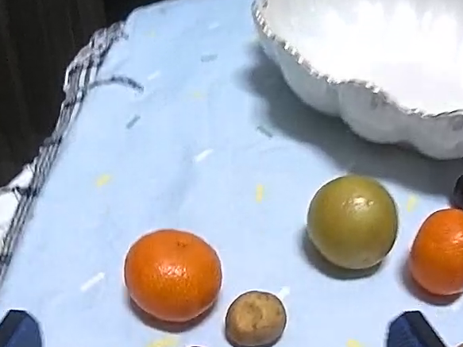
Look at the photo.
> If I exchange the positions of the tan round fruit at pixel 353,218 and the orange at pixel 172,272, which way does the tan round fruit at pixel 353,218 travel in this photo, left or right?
Left
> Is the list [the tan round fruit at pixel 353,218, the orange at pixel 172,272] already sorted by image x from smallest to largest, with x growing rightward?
No
